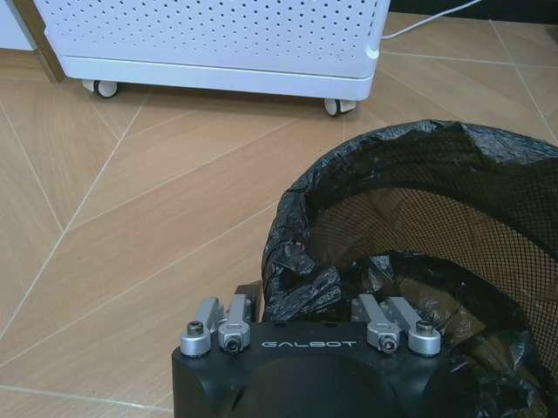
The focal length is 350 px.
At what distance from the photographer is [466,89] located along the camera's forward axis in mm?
731

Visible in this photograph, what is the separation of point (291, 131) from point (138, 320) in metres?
0.403

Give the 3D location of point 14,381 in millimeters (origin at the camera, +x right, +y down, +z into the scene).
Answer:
(-286, 180, 368)

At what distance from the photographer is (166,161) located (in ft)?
1.870

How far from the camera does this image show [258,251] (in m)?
0.479

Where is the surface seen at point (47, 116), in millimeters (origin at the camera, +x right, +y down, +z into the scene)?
(-429, -182, 628)

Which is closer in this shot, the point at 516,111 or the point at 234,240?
the point at 234,240

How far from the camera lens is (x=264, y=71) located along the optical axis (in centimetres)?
57.2

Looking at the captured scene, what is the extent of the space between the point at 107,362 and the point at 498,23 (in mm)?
1172

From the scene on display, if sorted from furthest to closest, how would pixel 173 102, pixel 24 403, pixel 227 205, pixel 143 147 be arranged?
pixel 173 102 → pixel 143 147 → pixel 227 205 → pixel 24 403

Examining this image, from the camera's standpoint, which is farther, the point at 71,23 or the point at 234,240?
the point at 71,23

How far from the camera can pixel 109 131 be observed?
2.002 feet

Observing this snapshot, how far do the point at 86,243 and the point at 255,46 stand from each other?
38.6 cm

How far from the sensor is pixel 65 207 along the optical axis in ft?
1.663

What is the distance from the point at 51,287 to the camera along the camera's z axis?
43.2cm

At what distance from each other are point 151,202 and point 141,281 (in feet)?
0.432

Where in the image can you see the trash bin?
[418,219]

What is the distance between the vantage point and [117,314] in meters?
0.415
